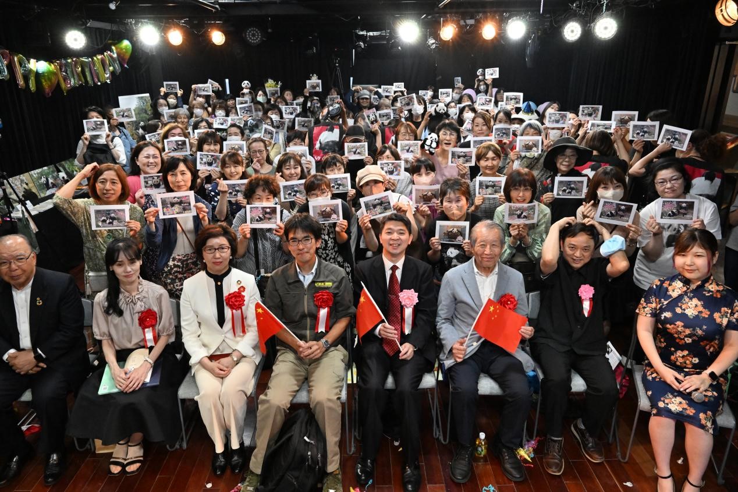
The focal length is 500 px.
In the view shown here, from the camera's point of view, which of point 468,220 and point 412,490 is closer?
point 412,490

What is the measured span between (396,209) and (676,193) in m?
2.11

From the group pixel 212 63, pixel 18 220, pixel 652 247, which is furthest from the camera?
pixel 212 63

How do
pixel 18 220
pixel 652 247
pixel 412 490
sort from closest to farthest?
pixel 412 490 < pixel 652 247 < pixel 18 220

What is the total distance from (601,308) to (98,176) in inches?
150

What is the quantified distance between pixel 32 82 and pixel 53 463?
6.53 m

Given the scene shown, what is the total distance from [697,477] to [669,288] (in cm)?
108

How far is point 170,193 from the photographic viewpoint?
3.80 meters

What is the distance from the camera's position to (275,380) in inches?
122

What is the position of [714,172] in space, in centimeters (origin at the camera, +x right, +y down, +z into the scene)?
(320, -68, 459)

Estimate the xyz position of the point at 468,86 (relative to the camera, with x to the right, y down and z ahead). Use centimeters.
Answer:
(317, -507, 1575)

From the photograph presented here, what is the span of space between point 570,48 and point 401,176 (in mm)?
10149

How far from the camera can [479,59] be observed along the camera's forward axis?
592 inches

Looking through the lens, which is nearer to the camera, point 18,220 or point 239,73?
point 18,220

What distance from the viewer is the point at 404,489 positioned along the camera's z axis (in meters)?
3.02

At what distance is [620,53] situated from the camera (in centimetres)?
1023

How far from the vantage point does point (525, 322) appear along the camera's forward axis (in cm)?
309

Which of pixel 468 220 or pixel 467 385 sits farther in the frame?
pixel 468 220

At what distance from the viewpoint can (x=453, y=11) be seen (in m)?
10.5

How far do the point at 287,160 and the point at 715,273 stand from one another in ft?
14.1

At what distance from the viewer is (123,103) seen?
11.0 m

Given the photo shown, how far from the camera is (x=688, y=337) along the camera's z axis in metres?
2.90

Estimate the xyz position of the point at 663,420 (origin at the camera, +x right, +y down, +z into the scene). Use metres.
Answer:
(1.72, 1.01, 2.88)
